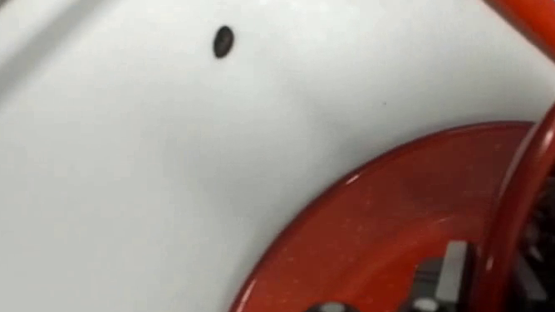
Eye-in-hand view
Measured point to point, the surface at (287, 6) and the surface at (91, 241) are 11.9 centimetres apart.
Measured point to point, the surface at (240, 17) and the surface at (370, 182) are 8.0 centimetres apart.
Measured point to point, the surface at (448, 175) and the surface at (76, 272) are 15.3 centimetres apart.
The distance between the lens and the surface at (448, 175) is 24.6 centimetres.
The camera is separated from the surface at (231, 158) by 25.1 centimetres.
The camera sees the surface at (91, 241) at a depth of 24.8 centimetres.
